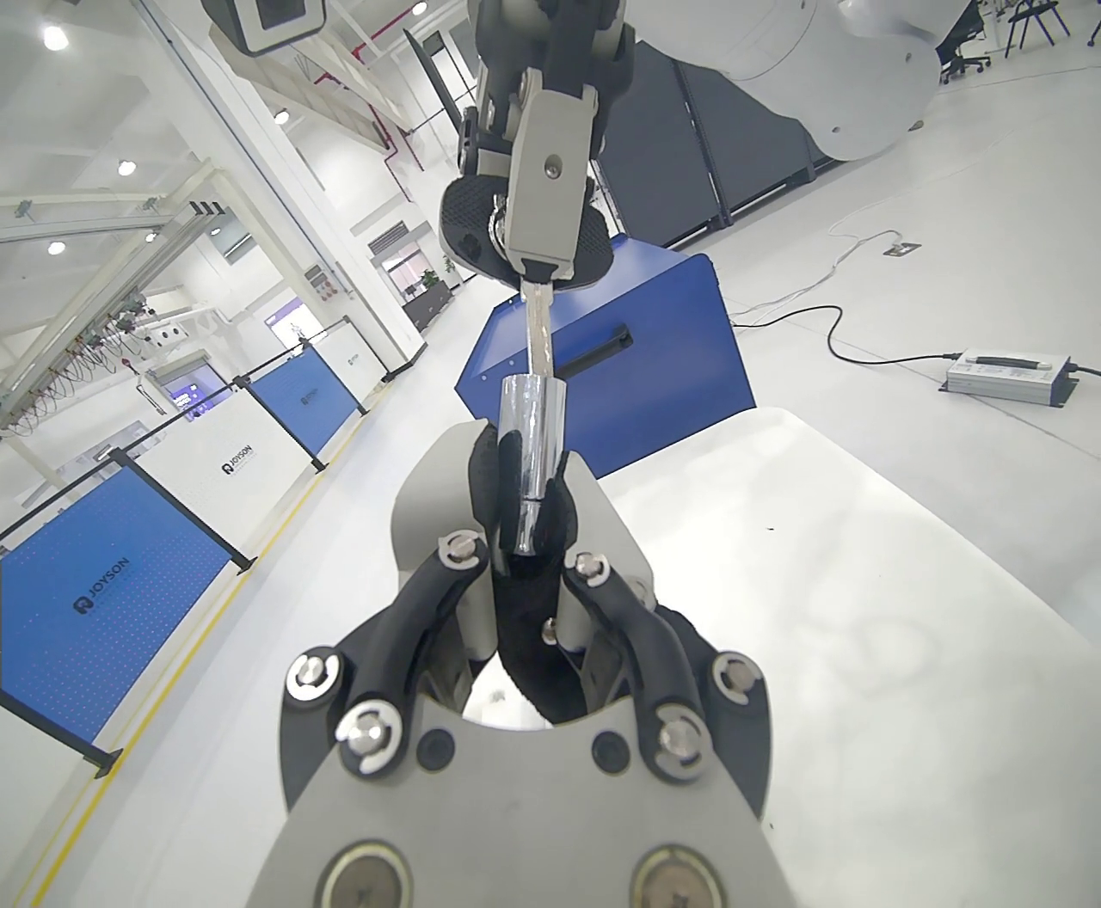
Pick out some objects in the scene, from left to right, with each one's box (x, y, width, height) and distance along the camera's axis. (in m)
1. white partition panel: [139, 392, 171, 157]; 3.402 m
2. blue partition panel: [252, 347, 104, 108]; 4.648 m
3. white partition panel: [315, 324, 70, 78]; 5.815 m
4. blue box: [456, 236, 299, 241]; 0.603 m
5. dark gray panel: [600, 42, 118, 203]; 3.538 m
6. dark gray panel: [683, 64, 129, 146]; 3.350 m

